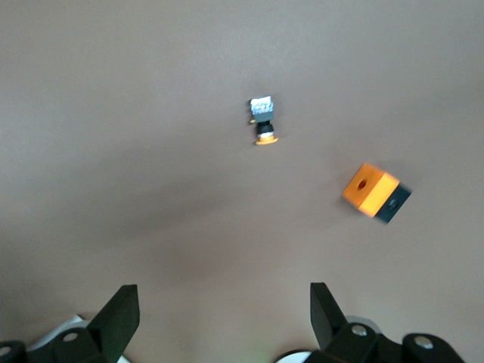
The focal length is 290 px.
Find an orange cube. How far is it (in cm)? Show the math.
Location: (370, 190)
Edges: (353, 177), (398, 209)
Apparent size = √((398 − 353)² + (209 − 177)²) = 55 px
Physical size ≈ 9.5 cm
Distance from the camera = focal length × physical size / apparent size = 290 × 9.5 / 55 = 50.1 cm
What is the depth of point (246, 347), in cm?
65.6
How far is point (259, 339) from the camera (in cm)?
65.2
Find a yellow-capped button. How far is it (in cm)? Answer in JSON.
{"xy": [264, 120], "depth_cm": 48.1}
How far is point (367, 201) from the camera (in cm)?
49.0
